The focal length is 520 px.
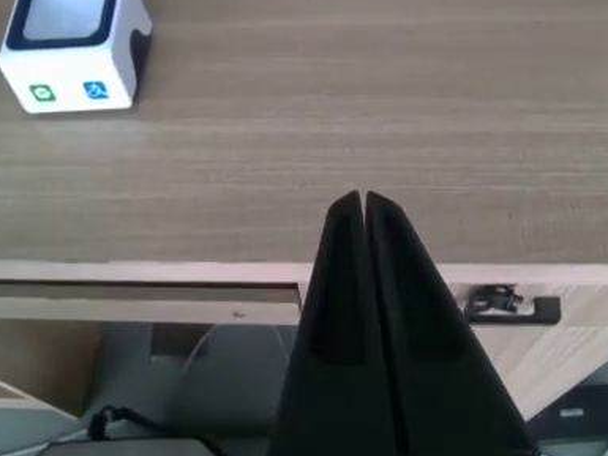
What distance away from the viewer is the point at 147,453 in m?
0.92

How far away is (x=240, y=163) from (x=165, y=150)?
67mm

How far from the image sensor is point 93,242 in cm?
39.1

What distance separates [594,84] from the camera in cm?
45.7

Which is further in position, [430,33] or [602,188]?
[430,33]

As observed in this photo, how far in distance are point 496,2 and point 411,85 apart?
0.16m

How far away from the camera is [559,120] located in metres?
0.43

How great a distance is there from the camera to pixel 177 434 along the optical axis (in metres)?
0.94

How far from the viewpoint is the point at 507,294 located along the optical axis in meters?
0.43

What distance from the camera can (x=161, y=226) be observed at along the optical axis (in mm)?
395

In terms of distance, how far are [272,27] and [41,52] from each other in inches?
8.53

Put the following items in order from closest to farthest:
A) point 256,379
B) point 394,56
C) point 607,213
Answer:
point 607,213 < point 394,56 < point 256,379

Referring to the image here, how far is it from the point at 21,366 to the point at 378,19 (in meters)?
0.80

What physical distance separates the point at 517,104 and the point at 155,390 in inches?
32.72

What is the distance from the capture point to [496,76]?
1.532ft

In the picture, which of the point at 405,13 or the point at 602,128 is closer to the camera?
the point at 602,128

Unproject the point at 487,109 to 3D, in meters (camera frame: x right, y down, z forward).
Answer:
(0.160, -0.103, 0.445)

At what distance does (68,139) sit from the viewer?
1.477 ft

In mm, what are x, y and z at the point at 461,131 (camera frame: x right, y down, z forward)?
(134, -81, 432)

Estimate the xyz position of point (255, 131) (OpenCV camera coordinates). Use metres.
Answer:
(-0.041, -0.083, 0.444)

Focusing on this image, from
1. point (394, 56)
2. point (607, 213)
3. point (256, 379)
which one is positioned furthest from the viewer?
point (256, 379)

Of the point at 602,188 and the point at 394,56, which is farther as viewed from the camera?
the point at 394,56

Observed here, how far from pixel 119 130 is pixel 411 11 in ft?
1.02
